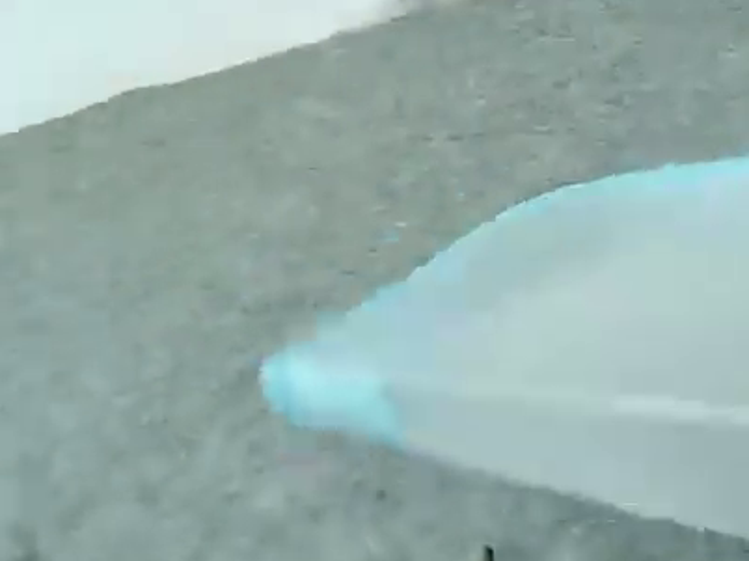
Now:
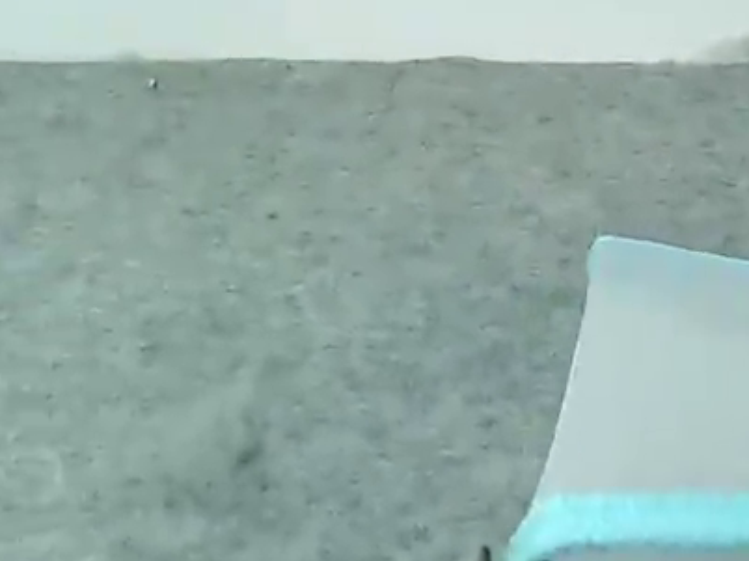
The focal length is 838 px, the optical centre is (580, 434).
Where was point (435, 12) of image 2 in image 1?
[92, 55]
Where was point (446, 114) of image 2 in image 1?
[136, 154]
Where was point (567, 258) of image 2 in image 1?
[290, 261]
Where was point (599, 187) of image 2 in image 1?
[304, 181]
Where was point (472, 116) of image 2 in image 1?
[162, 148]
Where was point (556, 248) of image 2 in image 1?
[277, 255]
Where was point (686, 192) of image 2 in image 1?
[389, 160]
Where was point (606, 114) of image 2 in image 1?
[294, 105]
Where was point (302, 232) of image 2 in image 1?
[23, 321]
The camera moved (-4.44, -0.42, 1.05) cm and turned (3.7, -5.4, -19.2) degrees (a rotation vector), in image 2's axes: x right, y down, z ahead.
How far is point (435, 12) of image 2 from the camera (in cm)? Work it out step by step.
In image 1: (92, 55)
Lens distortion: small
Without the rotation = (92, 55) rotated by (-3.7, 5.4, 19.2) degrees = (334, 16)
Shift in x = 334 − 435 = -101 px
Pixels from centre = 334 − 580 = -246 px
Depth = (focal length × move right − pixels from centre × move ahead) / shift = (838 × (-4.44) − (-246) × 1.05) / (-101) = (-3720.72 − (-258.3)) / (-101) = -3462.42 / (-101) = 34.3 cm
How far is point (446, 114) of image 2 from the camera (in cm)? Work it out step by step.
In image 1: (136, 154)
Lens distortion: small
Without the rotation = (136, 154) rotated by (-3.7, 5.4, 19.2) degrees = (339, 112)
Shift in x = 339 − 446 = -107 px
Pixels from centre = 339 − 580 = -241 px
Depth = (focal length × move right − pixels from centre × move ahead) / shift = (838 × (-4.44) − (-241) × 1.05) / (-107) = (-3720.72 − (-253.05)) / (-107) = -3467.67 / (-107) = 32.4 cm
